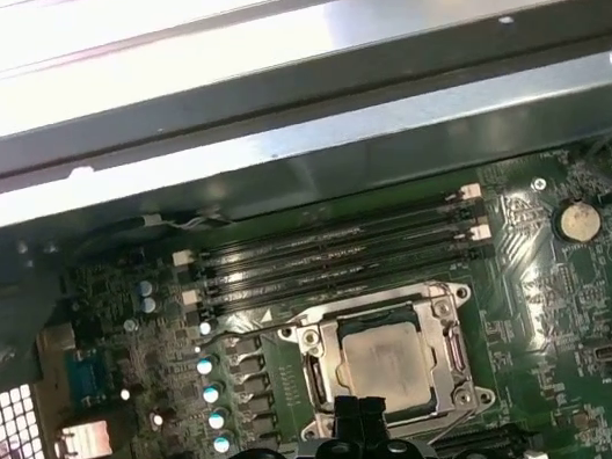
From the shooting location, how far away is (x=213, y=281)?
24.3cm

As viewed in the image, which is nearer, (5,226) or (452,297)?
(5,226)

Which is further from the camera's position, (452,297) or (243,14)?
(243,14)

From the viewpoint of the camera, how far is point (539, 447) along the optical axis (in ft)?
0.692

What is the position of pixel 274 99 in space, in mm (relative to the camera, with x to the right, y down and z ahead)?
(-7, -27, 96)

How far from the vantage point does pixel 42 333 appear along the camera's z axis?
0.228m

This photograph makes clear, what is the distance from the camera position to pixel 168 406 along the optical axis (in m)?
0.246

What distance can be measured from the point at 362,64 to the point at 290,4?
8.19 inches

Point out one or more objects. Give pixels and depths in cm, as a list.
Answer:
- silvery cpu cover [461, 357]: 22.7 cm
- thin metal lever [248, 332]: 24.4 cm

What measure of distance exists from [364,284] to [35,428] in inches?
6.64

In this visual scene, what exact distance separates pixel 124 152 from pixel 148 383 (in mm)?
183

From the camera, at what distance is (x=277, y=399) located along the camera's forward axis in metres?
0.241

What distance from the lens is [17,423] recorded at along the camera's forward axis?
20.4 centimetres

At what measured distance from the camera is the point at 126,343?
0.250m

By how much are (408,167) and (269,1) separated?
0.147 meters

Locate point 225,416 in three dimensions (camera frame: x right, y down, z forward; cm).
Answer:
(-4.2, 9.8, 24.0)

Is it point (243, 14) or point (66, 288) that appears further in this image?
point (243, 14)

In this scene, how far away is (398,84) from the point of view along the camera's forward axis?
0.095m
